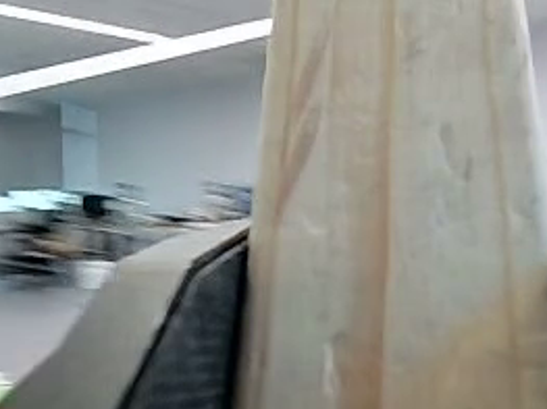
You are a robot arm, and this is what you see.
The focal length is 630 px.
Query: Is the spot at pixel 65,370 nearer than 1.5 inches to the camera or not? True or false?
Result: False
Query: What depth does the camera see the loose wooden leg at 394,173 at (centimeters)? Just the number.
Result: 8.5
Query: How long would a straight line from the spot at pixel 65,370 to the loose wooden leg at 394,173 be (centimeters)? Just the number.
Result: 4.6
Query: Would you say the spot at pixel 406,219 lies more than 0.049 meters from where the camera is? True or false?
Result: True
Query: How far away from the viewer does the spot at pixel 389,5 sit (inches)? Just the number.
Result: 3.8
